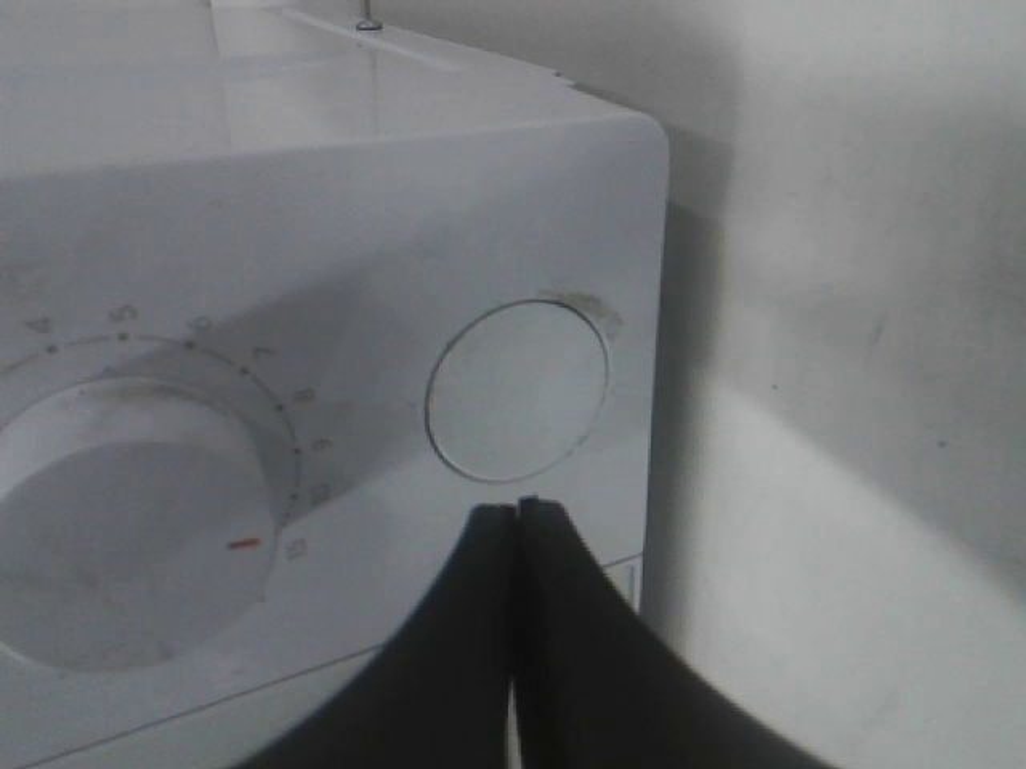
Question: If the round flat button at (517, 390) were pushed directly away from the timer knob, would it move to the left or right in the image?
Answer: right

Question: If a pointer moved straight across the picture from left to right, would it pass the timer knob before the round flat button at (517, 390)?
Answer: yes

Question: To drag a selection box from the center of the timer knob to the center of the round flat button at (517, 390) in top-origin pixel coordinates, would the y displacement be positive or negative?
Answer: negative

